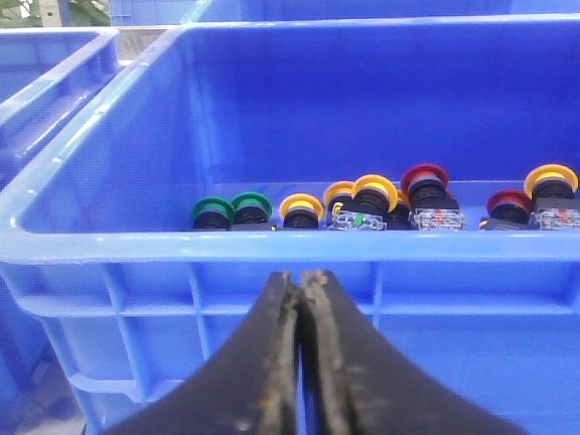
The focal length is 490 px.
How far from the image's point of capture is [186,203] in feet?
1.345

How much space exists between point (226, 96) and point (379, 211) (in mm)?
176

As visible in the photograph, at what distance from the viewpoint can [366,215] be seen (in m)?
0.368

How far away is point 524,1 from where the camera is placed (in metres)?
0.661

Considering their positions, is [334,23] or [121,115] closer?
[121,115]

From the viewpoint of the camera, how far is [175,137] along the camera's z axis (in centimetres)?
38.9

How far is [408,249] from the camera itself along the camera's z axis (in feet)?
0.534

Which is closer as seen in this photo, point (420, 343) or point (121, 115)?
point (420, 343)

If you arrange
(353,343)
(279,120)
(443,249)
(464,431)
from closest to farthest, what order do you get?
(464,431), (353,343), (443,249), (279,120)

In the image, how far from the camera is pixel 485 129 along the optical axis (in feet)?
1.507

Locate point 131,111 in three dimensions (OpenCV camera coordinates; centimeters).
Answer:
(-9.6, -6.4, 30.0)

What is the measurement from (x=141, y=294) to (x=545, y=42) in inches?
15.64

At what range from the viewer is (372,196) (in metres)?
0.389

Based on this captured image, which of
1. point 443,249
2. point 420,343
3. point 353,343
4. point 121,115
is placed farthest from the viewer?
point 121,115

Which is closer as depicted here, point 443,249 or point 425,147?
point 443,249

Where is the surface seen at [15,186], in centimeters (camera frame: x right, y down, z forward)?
(-10.9, -1.2, 20.1)

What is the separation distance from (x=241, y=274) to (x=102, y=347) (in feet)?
0.232

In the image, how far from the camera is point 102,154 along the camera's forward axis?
0.851 ft

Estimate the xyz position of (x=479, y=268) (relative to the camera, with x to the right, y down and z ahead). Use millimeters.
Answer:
(64, 17, 169)

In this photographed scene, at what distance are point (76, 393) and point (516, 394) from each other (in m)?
0.185

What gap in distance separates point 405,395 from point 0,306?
0.274 meters

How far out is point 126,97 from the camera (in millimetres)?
294

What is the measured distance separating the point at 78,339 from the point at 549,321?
178 millimetres
